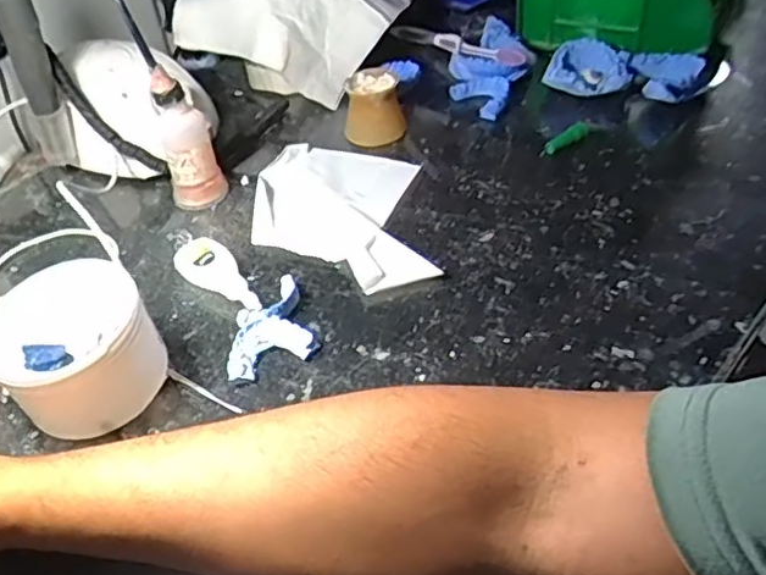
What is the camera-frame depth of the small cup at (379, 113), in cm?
61.4
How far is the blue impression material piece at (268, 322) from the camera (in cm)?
47.1
